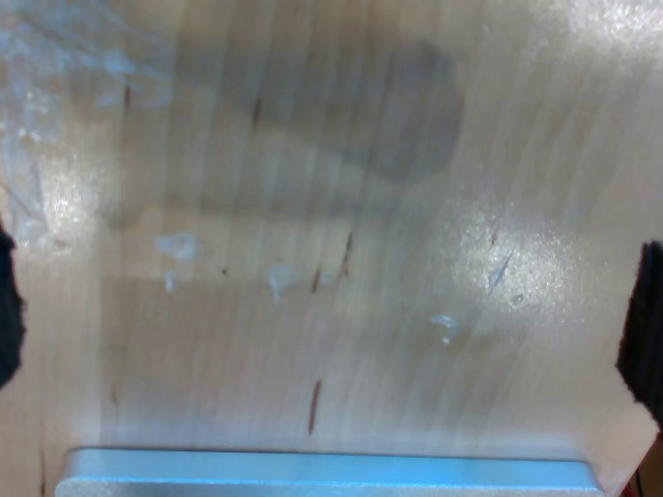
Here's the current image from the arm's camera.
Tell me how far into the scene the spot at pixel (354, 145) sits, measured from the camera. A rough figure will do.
Close to 12 centimeters.
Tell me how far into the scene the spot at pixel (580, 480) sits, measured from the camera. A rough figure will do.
Close to 17 centimeters.
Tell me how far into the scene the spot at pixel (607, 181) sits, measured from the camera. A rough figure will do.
Close to 13 centimeters.
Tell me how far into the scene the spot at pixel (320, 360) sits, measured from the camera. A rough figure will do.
Close to 14 centimeters.
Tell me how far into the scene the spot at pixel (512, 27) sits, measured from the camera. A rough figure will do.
Close to 11 centimeters.
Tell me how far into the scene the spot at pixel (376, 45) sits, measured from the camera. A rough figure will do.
Close to 11 centimeters.
